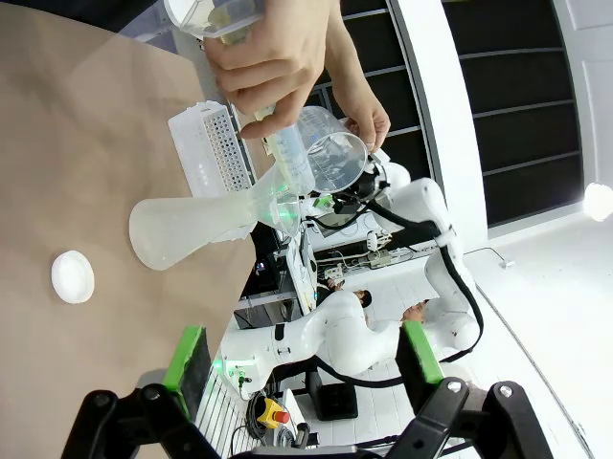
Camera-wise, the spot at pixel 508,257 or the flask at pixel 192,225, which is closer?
Of the spot at pixel 508,257 and the flask at pixel 192,225, nearest the camera position is the flask at pixel 192,225.
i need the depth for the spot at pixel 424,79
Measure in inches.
Along the camera's viewing axis, the spot at pixel 424,79 is 159.7 in out.
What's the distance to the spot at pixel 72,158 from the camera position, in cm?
From where the picture was taken, the spot at pixel 72,158 is about 33.1 cm away.
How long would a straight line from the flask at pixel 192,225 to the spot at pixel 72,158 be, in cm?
The actual distance between the flask at pixel 192,225 and the spot at pixel 72,158 is close to 17.6 cm.
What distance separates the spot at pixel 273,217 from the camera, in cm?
In this image, the depth of the spot at pixel 273,217 is roughly 42.5 cm.
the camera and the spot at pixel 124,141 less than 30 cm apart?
no
